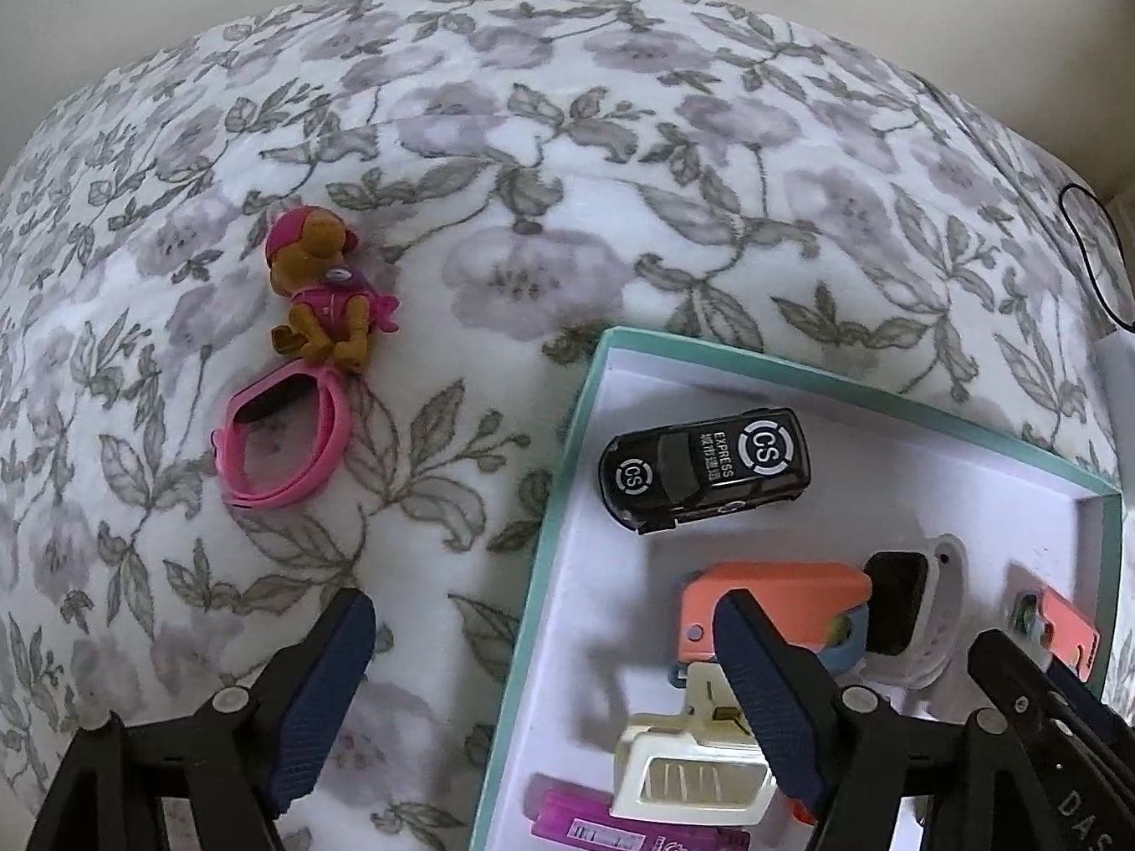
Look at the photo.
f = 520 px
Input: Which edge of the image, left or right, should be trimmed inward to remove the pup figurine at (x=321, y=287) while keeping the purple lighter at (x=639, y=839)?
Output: left
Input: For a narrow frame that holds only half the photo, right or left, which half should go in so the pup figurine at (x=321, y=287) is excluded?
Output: right
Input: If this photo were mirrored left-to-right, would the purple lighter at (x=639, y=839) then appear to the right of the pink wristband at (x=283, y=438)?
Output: no
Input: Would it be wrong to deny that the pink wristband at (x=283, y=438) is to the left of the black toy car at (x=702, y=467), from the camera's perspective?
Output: yes
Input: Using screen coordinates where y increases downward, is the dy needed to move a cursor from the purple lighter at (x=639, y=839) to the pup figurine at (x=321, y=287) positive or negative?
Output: negative
